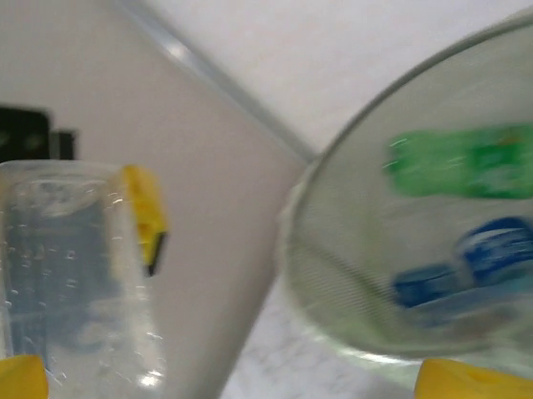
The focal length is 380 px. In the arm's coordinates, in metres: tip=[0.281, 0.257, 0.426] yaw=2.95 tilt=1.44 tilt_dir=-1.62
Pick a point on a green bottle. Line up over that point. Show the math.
Green bottle: at (482, 162)
Spot straight below the gripper: below the image
Offset right in the image ≈ 0.098 m
Offset up in the image ≈ 0.216 m
Image right, in the arm's axes = (cos(yaw), sin(yaw)) = (cos(2.95), sin(2.95)) = (-0.982, 0.190)
Image up, in the arm's axes = (-sin(yaw), cos(yaw)) = (-0.190, -0.982)
Move = offset right × image right + offset up × image up = 0.098 × (-0.982, 0.190) + 0.216 × (-0.190, -0.982) = (-0.137, -0.193) m
New position = tip + move = (0.281, 0.257) + (-0.137, -0.193) = (0.144, 0.064) m
Distance to move = √((-0.137)² + (-0.193)²) = 0.237 m
Lined up before the move (within 0.02 m)? 0.237 ≥ 0.02, so no
